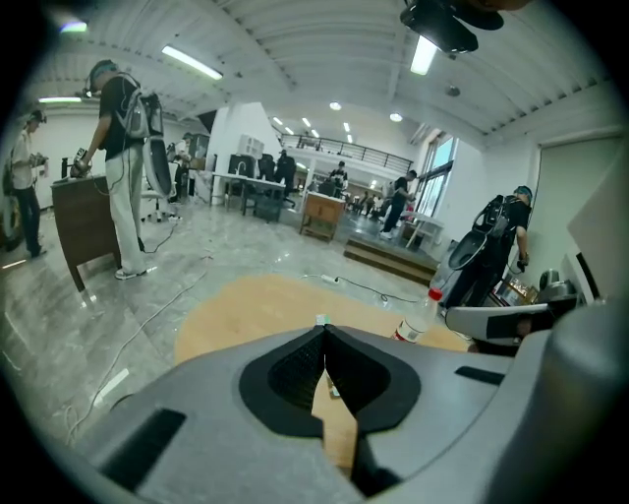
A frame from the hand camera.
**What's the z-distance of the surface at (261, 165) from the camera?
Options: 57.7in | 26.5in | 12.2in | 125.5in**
125.5in

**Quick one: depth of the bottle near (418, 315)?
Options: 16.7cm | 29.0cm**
29.0cm

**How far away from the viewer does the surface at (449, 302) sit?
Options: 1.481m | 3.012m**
1.481m

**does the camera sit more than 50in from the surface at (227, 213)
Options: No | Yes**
Yes

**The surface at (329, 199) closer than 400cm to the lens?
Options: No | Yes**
Yes

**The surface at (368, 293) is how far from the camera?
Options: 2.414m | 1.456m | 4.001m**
1.456m

